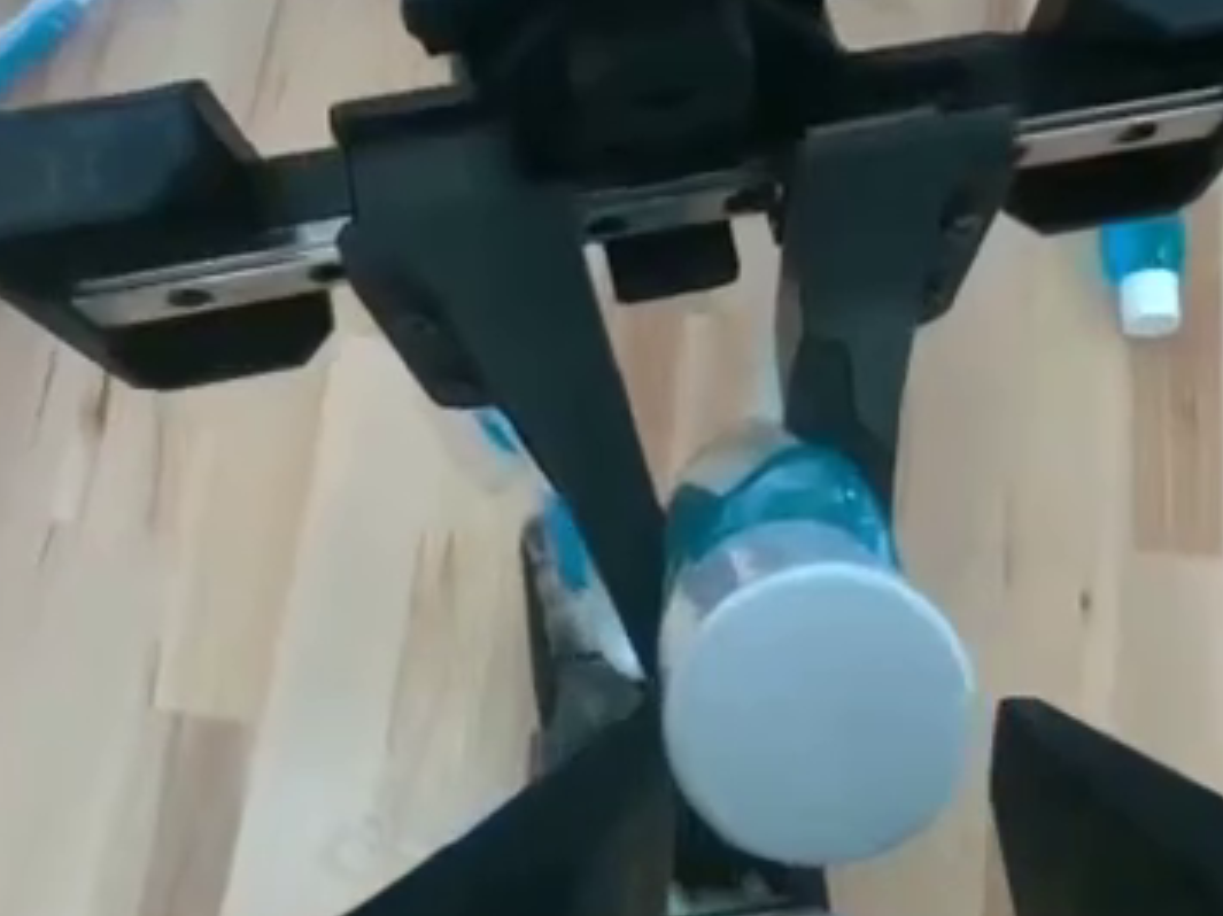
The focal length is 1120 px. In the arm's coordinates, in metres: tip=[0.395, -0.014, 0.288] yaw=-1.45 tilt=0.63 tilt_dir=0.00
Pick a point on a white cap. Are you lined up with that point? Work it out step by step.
White cap: pixel (818, 697)
Spot straight below the gripper: (847, 745)
Gap right in the image ≈ -0.006 m
Gap up in the image ≈ 0.002 m
Image right, in the arm's axes = (cos(yaw), sin(yaw)) = (cos(-1.45), sin(-1.45)) = (0.121, -0.993)
Image up, in the arm's axes = (-sin(yaw), cos(yaw)) = (0.993, 0.121)
Move = gap right · image right + gap up · image up = -0.006 · (0.121, -0.993) + 0.002 · (0.993, 0.121) = (0.001, 0.006) m
New position = tip + move = (0.395, -0.014) + (0.001, 0.006) = (0.396, -0.008) m
Length of the move = √(0.001² + 0.006²) = 0.006 m
Lined up (within 0.02 m)? 0.006 < 0.02, so yes
